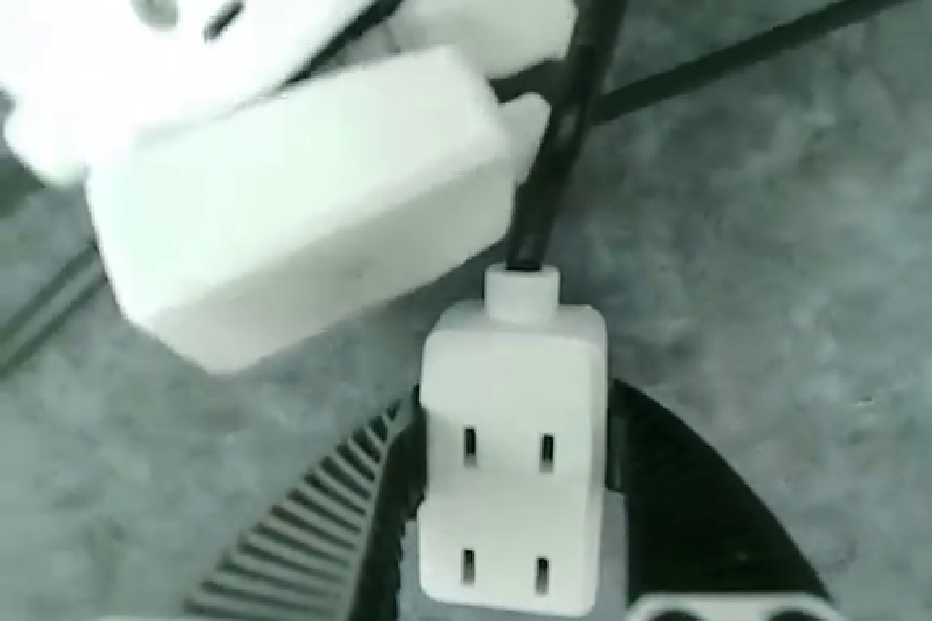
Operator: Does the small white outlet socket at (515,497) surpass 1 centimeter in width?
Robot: Yes.
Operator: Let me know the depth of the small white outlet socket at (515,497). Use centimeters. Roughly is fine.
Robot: 11 centimeters.
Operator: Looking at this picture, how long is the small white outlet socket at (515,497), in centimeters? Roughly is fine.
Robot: 6 centimeters.
